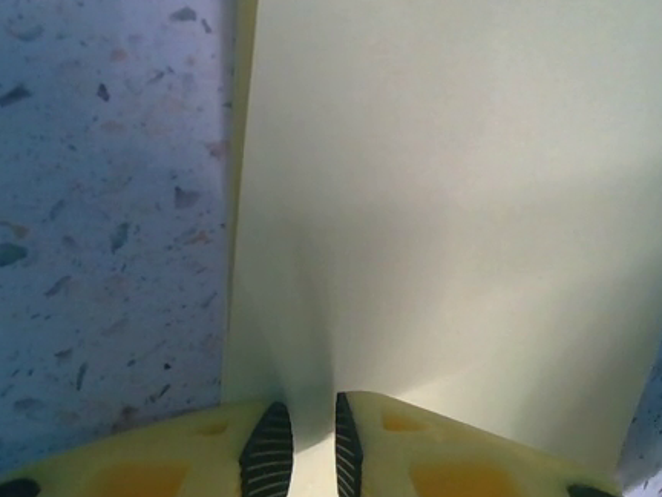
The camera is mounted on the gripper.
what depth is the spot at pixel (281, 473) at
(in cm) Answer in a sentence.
The camera is separated from the spot at pixel (281, 473) by 8.9 cm.
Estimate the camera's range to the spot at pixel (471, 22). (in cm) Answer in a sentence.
The distance between the lens and the spot at pixel (471, 22) is 8.5 cm.
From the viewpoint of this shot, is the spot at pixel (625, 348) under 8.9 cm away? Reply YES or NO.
NO
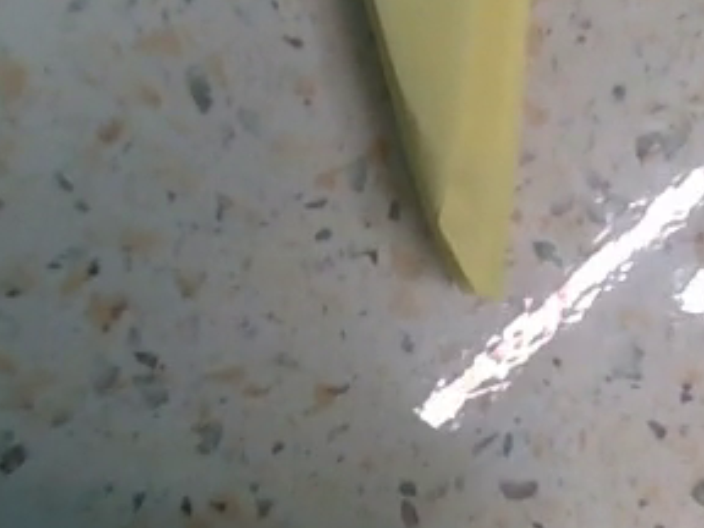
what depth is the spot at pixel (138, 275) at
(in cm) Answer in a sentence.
The camera is separated from the spot at pixel (138, 275) by 8.4 cm.
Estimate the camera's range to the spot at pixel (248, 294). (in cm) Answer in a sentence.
The distance between the lens and the spot at pixel (248, 294) is 8.7 cm.
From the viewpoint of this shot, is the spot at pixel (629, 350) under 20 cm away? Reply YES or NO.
YES
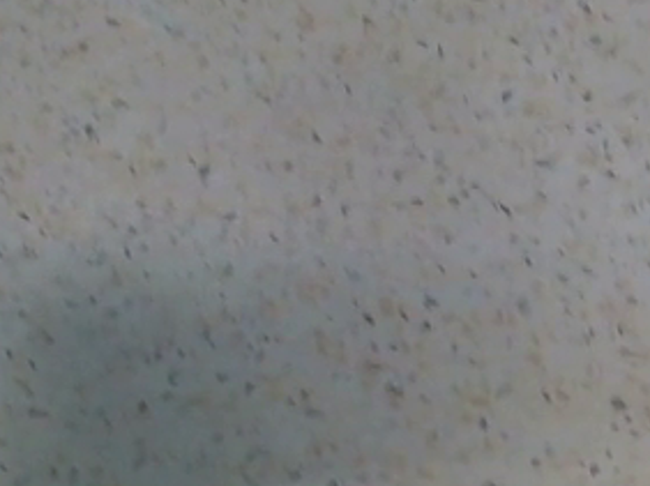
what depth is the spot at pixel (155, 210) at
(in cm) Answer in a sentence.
The camera is separated from the spot at pixel (155, 210) by 24.6 cm.
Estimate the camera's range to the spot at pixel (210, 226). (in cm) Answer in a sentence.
The distance between the lens and the spot at pixel (210, 226) is 24.4 cm.
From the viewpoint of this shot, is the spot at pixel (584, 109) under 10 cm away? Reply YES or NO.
NO
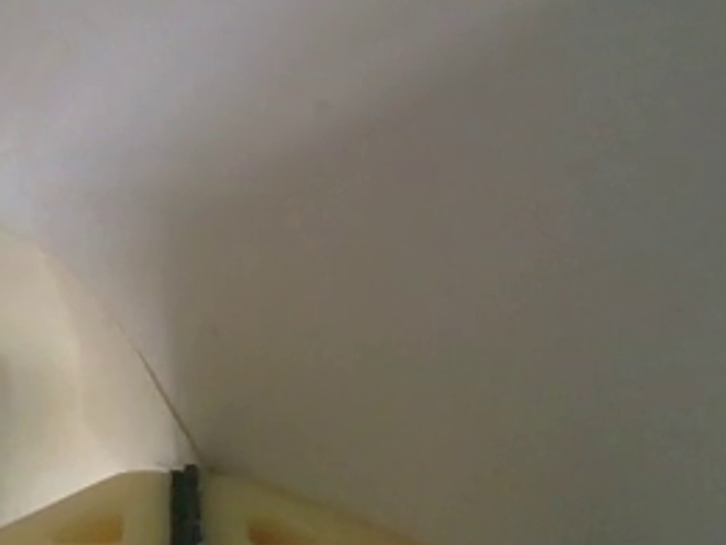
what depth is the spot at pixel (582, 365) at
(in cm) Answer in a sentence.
The camera is separated from the spot at pixel (582, 365) by 6.5 cm.
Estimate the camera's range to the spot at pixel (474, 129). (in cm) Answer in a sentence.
The distance between the lens and the spot at pixel (474, 129) is 6.3 cm.
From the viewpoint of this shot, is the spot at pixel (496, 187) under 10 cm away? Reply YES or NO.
YES
